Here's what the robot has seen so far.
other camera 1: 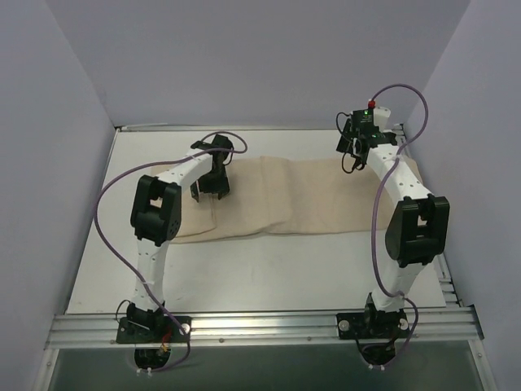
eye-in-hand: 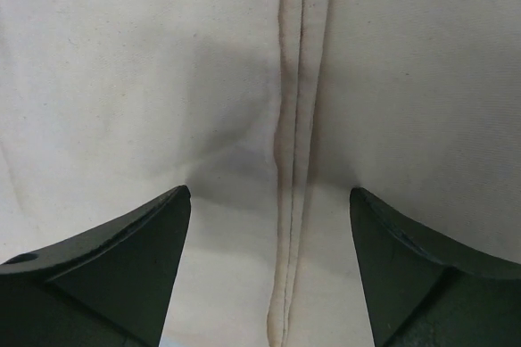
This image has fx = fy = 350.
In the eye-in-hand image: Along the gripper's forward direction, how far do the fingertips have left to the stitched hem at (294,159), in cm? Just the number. 1.0
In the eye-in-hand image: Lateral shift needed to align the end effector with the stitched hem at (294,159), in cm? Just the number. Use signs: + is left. -0.9
